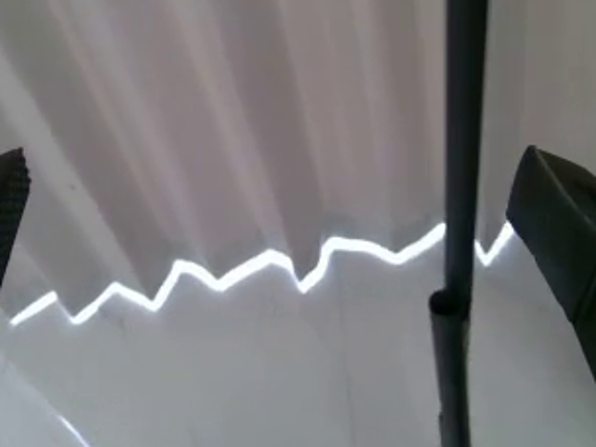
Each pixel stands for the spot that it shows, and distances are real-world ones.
The distance of point (236, 122) from point (528, 379) is about 2 feet.
The distance between the camera and point (528, 379) comes out to 4 feet.
Between point (236, 122) and point (193, 259), the one lying at greater depth is point (193, 259).
Looking at point (322, 265) and point (512, 85), the camera sits closer to point (512, 85).
The image puts point (81, 55) at a depth of 3 feet.
